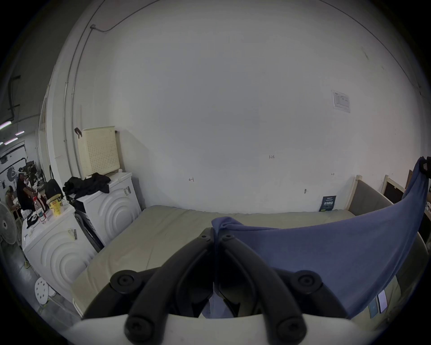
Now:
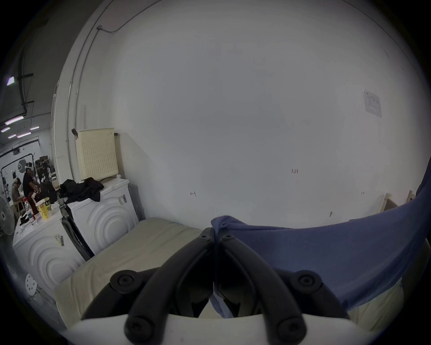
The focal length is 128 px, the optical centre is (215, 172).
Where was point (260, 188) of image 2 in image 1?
[245, 171]
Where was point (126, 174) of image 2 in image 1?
[127, 168]
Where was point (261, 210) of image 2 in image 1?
[247, 190]
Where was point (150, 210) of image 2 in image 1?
[151, 199]
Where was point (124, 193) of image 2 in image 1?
[129, 184]
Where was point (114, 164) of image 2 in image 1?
[116, 159]
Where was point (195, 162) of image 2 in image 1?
[193, 153]
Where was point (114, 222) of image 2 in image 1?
[121, 212]
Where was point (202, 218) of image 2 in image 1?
[200, 201]
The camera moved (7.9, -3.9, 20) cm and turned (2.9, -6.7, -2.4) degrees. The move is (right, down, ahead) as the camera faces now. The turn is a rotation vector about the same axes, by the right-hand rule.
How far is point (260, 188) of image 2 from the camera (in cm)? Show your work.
In image 1: (245, 171)
Lens distortion: small
With the camera's turn undone = (245, 171) rotated by (-2.9, 6.7, 2.4) degrees = (261, 179)
Shift in y = 179 - 188 = -9 px, too small to triangulate
Estimated depth: about 72.6 cm
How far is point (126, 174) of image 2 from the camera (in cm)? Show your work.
In image 1: (127, 168)
Lens distortion: too large to triangulate
Estimated depth: about 112.2 cm
